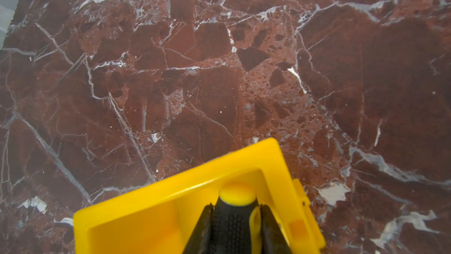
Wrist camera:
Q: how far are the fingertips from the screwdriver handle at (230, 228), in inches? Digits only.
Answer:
0.9
